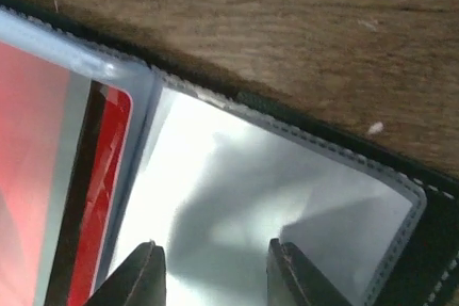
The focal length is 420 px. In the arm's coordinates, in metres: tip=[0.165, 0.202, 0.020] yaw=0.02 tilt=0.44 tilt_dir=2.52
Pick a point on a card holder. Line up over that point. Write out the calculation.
Card holder: pixel (224, 171)
Going straight down, the gripper lands at: (223, 257)
Error right in the image ≈ 0.000 m
Error up in the image ≈ 0.022 m
Image right, in the arm's axes = (cos(yaw), sin(yaw)) = (cos(0.02), sin(0.02)) = (1.000, 0.020)
Image up, in the arm's axes = (-sin(yaw), cos(yaw)) = (-0.020, 1.000)
Move = error right * image right + error up * image up = 0.000 * (1.000, 0.020) + 0.022 * (-0.020, 1.000) = (0.000, 0.022) m
Target = tip + move = (0.165, 0.202) + (0.000, 0.022) = (0.165, 0.224) m
Distance to move = sqrt(0.000^2 + 0.022^2) = 0.022 m
Lined up before moving (within 0.02 m)? 0.022 >= 0.02, so no
